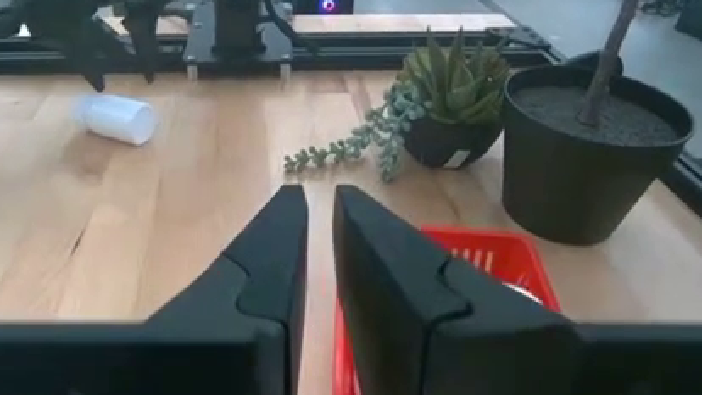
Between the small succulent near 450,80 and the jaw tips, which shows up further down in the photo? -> The jaw tips.
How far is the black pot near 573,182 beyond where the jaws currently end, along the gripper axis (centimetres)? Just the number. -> 23.6
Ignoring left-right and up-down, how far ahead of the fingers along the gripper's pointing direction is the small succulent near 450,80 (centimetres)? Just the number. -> 32.3
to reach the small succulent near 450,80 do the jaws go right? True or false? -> True.
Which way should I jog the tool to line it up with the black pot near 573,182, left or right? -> right
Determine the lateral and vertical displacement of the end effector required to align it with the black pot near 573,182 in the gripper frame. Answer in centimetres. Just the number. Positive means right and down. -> (19.3, 10.8)
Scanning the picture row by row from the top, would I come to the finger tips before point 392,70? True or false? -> False.
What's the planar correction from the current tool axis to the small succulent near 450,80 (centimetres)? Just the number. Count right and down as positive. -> (13.0, 6.2)
